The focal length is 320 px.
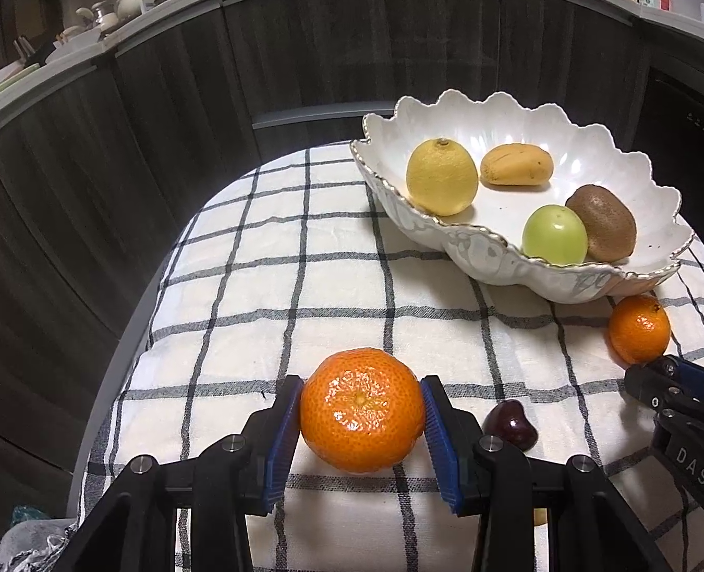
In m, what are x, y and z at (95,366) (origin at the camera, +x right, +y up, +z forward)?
(-0.666, -0.197, 0.611)

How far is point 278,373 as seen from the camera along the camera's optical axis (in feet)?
0.584

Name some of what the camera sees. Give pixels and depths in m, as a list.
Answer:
- mandarin (363,409): 0.093 m
- checked cloth (271,287): 0.225 m

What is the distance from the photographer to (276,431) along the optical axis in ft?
0.264

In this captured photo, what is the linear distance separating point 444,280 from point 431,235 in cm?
4.9

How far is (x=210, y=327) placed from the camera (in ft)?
0.676

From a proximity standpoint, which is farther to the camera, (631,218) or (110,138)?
(110,138)

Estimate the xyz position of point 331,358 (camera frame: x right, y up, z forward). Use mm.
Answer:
(-7, -25, 111)

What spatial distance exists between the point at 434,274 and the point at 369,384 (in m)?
0.135

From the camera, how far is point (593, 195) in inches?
7.02

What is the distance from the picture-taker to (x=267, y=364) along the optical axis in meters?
0.183

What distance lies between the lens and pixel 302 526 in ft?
0.388

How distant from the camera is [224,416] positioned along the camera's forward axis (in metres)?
0.161

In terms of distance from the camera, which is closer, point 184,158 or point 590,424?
point 590,424

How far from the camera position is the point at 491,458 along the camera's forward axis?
2.55 inches

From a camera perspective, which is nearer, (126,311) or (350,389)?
(350,389)

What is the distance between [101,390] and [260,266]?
2.484ft

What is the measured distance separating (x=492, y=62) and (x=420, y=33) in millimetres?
170
